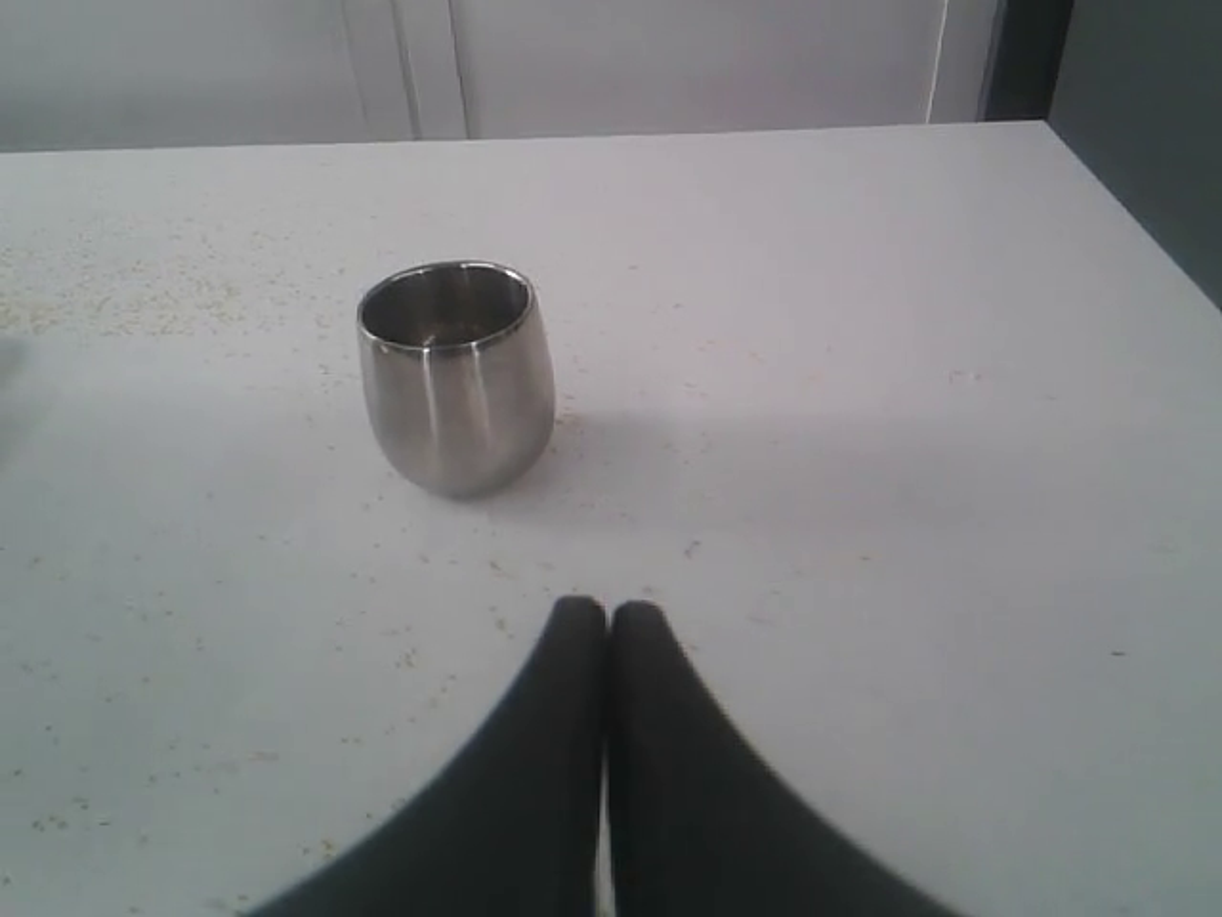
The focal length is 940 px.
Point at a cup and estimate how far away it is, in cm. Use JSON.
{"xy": [457, 379], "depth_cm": 35.3}
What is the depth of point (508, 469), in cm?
38.8
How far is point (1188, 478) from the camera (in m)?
0.373
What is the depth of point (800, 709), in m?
0.301
